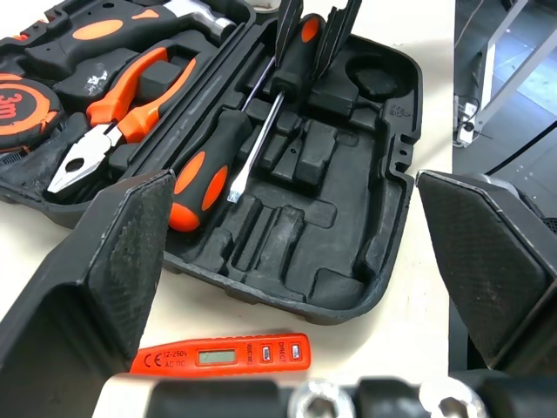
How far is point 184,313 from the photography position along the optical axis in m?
0.18

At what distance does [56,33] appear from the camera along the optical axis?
0.790 feet

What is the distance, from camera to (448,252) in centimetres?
8.3

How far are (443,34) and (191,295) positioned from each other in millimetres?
438

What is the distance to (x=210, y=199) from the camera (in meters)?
0.20

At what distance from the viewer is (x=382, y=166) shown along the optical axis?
0.749 ft

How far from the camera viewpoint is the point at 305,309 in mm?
168

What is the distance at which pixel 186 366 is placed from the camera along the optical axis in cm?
16.5

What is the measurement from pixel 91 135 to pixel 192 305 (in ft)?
0.41

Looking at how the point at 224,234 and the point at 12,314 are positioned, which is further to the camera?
the point at 224,234

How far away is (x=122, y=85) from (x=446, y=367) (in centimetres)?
26.3

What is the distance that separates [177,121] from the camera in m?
0.21

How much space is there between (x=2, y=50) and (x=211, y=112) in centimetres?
14.5

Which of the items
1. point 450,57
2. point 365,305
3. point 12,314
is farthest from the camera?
point 450,57

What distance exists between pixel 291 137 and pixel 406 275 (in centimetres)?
11.9

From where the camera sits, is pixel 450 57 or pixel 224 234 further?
pixel 450 57

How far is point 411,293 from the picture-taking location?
20.3 centimetres

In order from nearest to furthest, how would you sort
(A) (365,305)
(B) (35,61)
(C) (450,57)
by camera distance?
(A) (365,305) < (B) (35,61) < (C) (450,57)

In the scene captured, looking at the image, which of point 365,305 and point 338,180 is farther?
point 338,180

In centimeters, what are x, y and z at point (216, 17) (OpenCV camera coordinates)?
(-5.3, -16.0, 28.3)

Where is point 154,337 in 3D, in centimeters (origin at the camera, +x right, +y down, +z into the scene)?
(-6.4, 6.6, 17.5)

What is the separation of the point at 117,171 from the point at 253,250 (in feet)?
0.31

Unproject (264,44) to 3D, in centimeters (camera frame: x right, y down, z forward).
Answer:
(-1.2, -13.0, 26.9)
